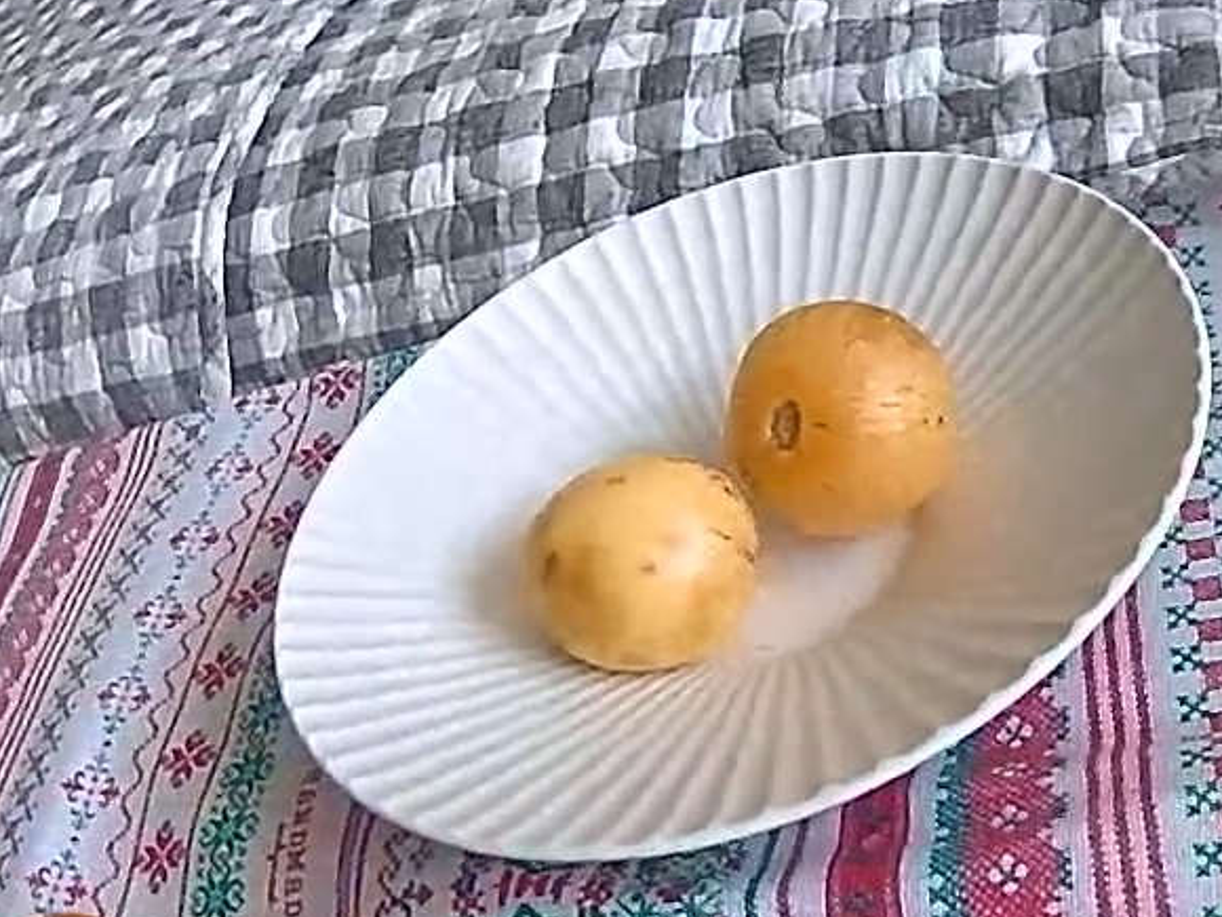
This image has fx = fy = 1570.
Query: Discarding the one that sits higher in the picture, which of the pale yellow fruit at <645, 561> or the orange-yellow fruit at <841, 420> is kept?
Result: the pale yellow fruit
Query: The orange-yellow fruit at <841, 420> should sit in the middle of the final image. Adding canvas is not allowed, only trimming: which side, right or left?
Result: left
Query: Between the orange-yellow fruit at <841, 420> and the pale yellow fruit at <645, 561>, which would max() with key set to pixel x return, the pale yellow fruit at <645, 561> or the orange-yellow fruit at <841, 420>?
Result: the orange-yellow fruit
